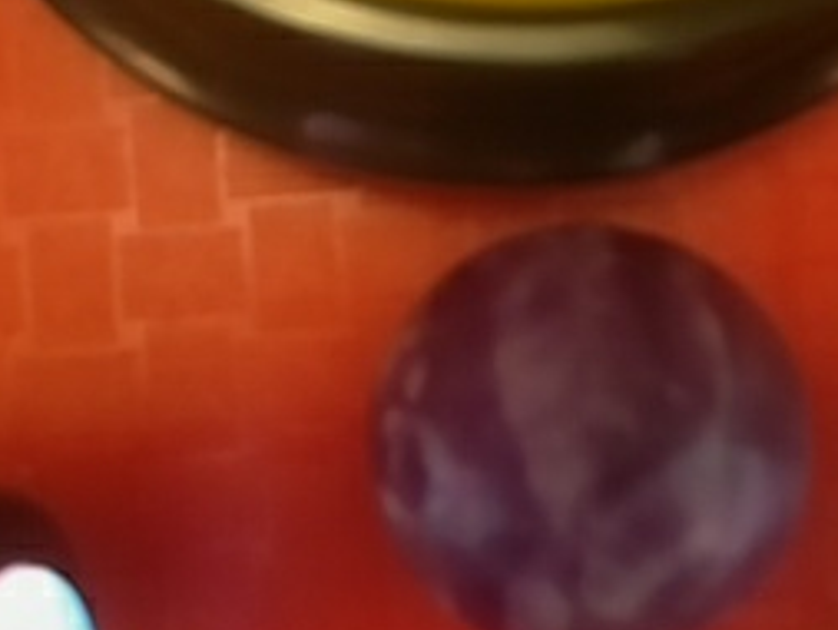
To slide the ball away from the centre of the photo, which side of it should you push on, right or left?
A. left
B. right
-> A.
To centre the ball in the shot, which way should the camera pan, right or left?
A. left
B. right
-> B.
